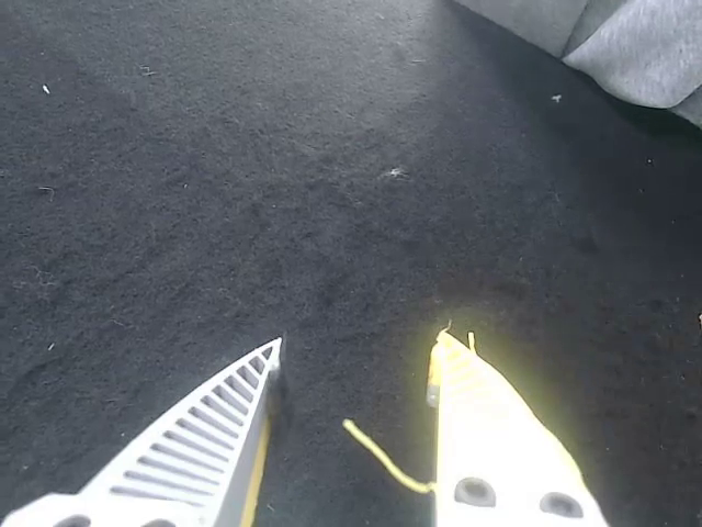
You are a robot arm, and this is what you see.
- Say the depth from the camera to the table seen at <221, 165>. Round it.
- 26 cm
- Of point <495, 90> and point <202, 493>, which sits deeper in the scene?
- point <495, 90>
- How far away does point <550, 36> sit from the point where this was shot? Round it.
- 39 cm
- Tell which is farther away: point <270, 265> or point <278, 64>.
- point <278, 64>
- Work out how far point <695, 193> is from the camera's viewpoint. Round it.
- 33 cm
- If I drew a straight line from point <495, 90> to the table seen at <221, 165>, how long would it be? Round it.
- 21 cm
